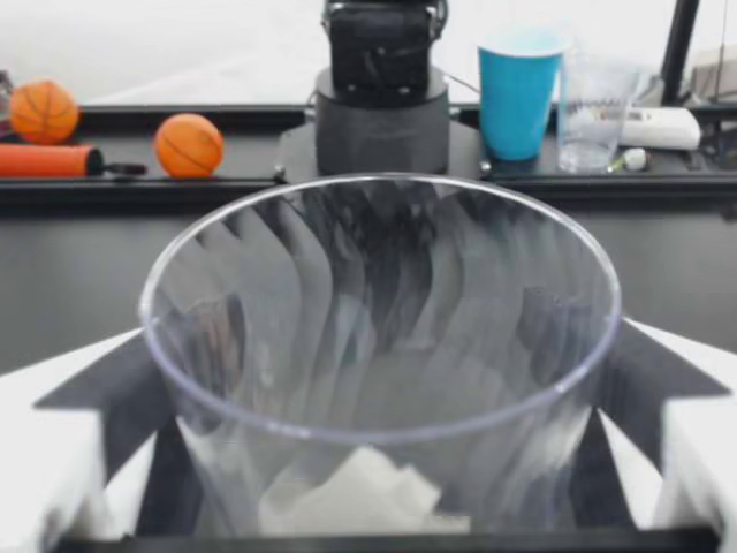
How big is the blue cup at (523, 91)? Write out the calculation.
True span: about 12.8 cm
Opposite edges: (523, 30), (523, 159)
Span in the image = 159 - 30 = 129 px
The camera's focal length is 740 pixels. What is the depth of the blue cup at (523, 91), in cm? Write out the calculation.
Depth = focal length * true span / span in the image = 740 * 12.8 / 129 = 73.4 cm
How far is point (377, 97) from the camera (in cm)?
63.8
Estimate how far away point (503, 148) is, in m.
0.740
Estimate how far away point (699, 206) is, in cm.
66.5
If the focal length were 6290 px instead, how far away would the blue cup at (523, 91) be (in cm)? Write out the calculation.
Depth = focal length * true span / span in the image = 6290 * 12.8 / 129 = 624.1 cm
